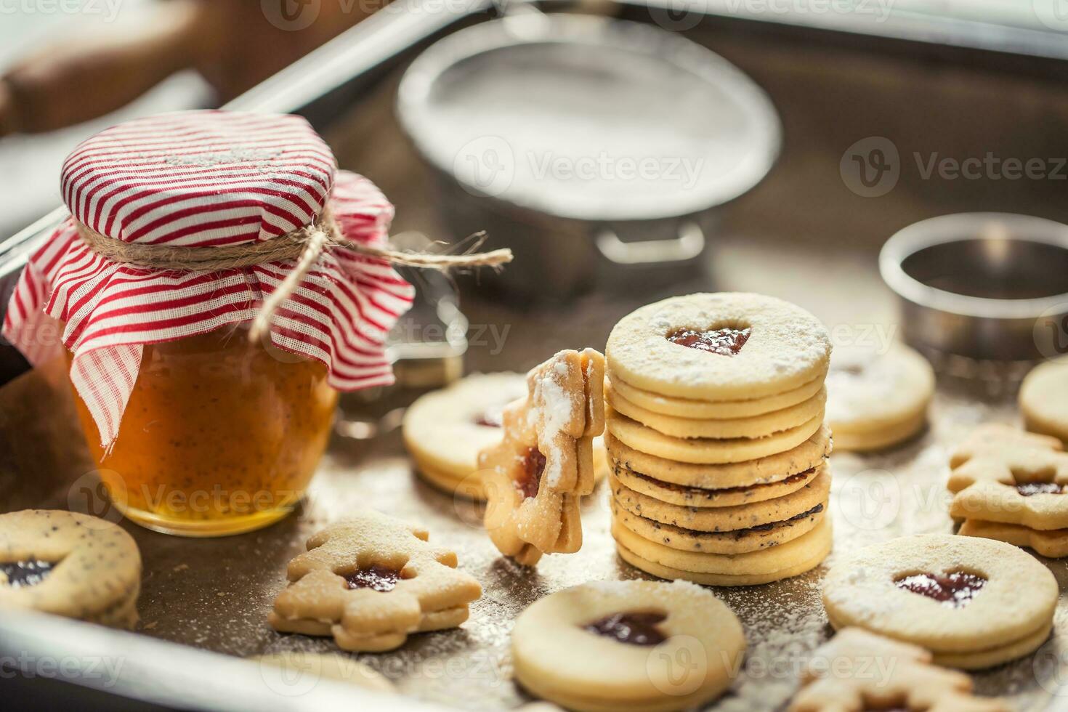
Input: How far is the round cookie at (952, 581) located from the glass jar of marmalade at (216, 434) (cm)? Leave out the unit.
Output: 17.4
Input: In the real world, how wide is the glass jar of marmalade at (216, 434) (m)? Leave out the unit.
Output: 0.059
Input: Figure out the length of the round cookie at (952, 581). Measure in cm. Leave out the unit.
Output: 5.1
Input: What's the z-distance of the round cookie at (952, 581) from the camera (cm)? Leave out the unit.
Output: 40.7
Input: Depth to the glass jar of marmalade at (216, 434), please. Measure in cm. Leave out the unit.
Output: 43.1
